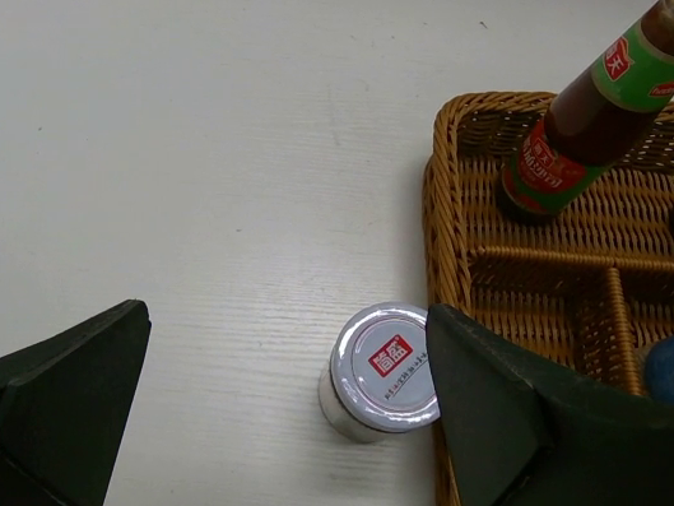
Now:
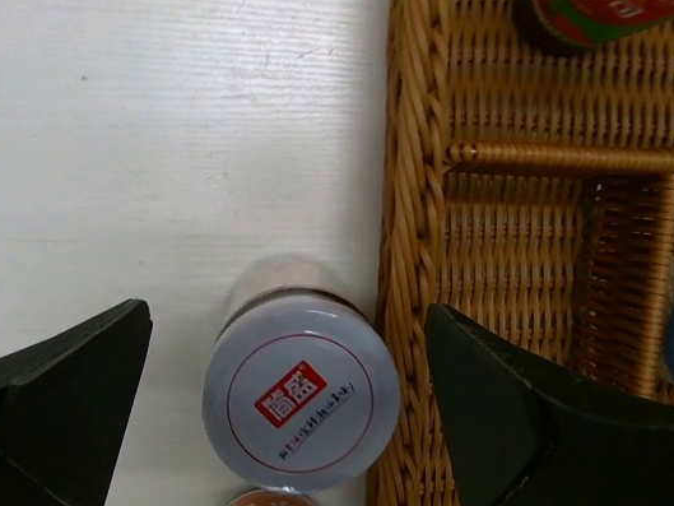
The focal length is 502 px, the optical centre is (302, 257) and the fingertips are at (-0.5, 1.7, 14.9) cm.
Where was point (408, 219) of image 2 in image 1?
[450, 285]
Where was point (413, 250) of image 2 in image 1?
[455, 305]
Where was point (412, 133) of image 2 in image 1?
[446, 238]
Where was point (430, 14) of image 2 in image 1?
[449, 184]
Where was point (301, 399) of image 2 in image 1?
[397, 359]
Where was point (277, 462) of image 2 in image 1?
[383, 401]
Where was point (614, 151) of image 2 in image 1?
[569, 253]
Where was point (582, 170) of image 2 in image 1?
[553, 264]
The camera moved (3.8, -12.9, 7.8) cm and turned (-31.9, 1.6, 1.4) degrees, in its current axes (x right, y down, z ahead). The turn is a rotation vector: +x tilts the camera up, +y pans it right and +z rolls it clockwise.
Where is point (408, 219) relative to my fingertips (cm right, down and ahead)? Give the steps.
In image 1: (450, 285)
Lens distortion: small
With the camera's turn undone = (450, 285) rotated by (31.9, -1.6, -1.4) degrees = (451, -21)
Shift in y = -21 - 219 = -240 px
Pixels from centre = -21 - 257 = -278 px
Depth = (focal length * move down - pixels from centre * move ahead) / shift = (502 * (-12.9) - (-278) * 7.8) / (-240) = (-6475.8 - (-2168.4)) / (-240) = -4307.4 / (-240) = 17.9 cm
Right of the camera = (x - centre x) * depth / focal length = (408 - 302) * 17.9 / 502 = 3.8 cm
Down from the camera = (y - centre y) * depth / focal length = (219 - 257) * 17.9 / 502 = -1.4 cm
Offset = (right, down, depth) - fingertips = (3.8, -1.4, 17.9) - (-0.5, 1.7, 14.9) = (4.3, -3.1, 3.0) cm
Is that point where the fingertips would close? no
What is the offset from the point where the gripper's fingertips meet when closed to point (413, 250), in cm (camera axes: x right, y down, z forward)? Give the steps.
In image 1: (455, 305)
Lens distortion: small
With the camera's turn undone = (455, 305) rotated by (31.9, -1.6, -1.4) degrees = (453, 4)
Shift in y = 4 - 250 = -246 px
Pixels from centre = 4 - 257 = -253 px
Depth = (focal length * move down - pixels from centre * move ahead) / shift = (502 * (-12.9) - (-253) * 7.8) / (-246) = (-6475.8 - (-1973.4)) / (-246) = -4502.4 / (-246) = 18.3 cm
Right of the camera = (x - centre x) * depth / focal length = (413 - 302) * 18.3 / 502 = 4.0 cm
Down from the camera = (y - centre y) * depth / focal length = (250 - 257) * 18.3 / 502 = -0.3 cm
Offset = (right, down, depth) - fingertips = (4.0, -0.3, 18.3) - (-0.5, 1.7, 14.9) = (4.5, -2.0, 3.4) cm
Is that point where the fingertips would close? no
